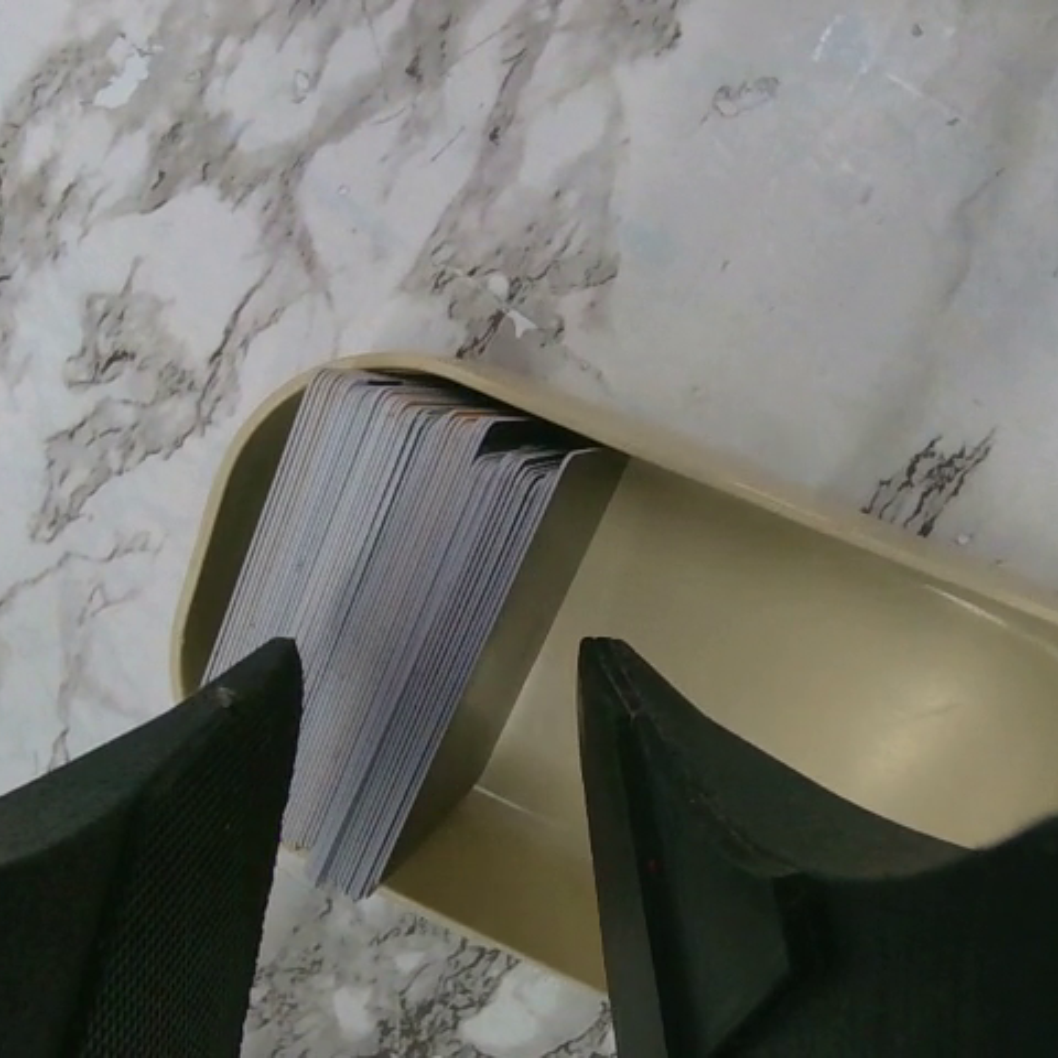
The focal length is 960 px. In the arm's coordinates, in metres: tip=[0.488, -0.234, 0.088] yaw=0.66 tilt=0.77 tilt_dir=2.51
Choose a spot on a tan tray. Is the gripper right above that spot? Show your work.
Tan tray: at (893, 666)
Going straight down, the gripper lands at: (451, 648)
Error right in the image ≈ 0.077 m
Error up in the image ≈ -0.013 m
Image right, in the arm's axes = (cos(yaw), sin(yaw)) = (cos(0.66), sin(0.66)) = (0.790, 0.613)
Image up, in the arm's axes = (-sin(yaw), cos(yaw)) = (-0.613, 0.790)
Move = error right · image right + error up · image up = 0.077 · (0.790, 0.613) + (-0.013) · (-0.613, 0.790) = (0.069, 0.037) m
New position = tip + move = (0.488, -0.234) + (0.069, 0.037) = (0.557, -0.197) m
Length of the move = √(0.069² + 0.037²) = 0.078 m
Lined up (within 0.02 m)? 0.078 ≥ 0.02, so no
